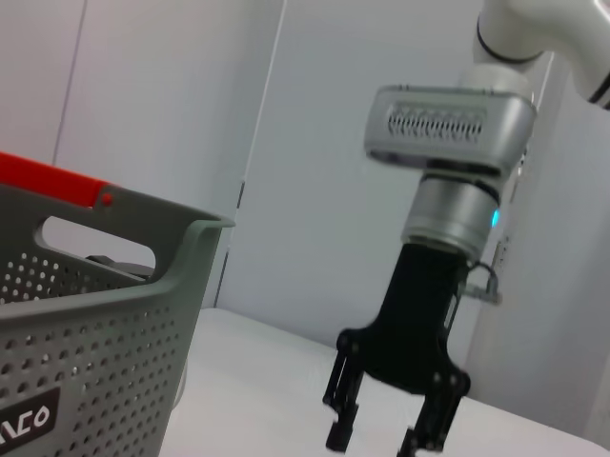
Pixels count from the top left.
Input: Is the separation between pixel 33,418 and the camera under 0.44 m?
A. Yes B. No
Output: A
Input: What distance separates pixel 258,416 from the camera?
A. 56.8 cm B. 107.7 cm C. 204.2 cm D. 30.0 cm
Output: A
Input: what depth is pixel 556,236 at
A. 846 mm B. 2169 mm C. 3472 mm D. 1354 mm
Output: A
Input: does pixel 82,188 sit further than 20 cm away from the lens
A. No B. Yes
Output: B
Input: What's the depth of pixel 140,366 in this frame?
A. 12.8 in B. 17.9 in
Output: A
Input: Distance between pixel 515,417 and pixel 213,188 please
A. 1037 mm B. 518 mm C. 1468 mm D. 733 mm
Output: B
